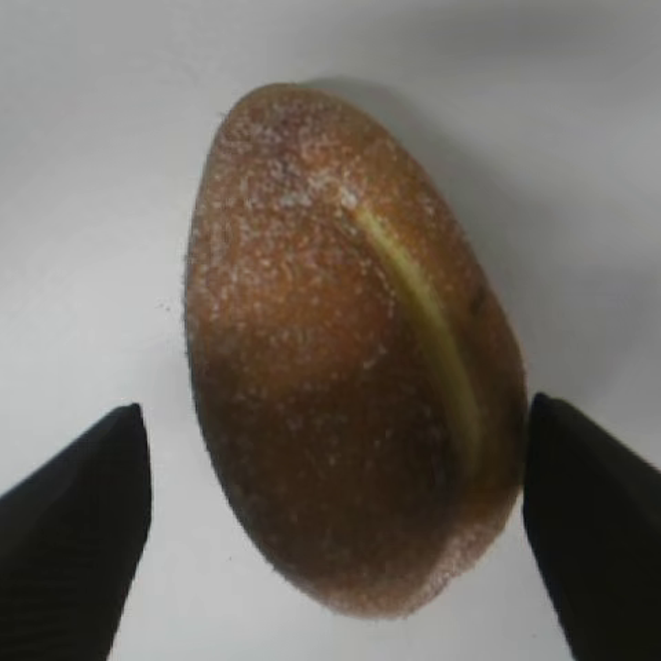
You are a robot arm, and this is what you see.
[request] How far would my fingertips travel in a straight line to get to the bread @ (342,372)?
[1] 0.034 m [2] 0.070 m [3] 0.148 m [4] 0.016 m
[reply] 4
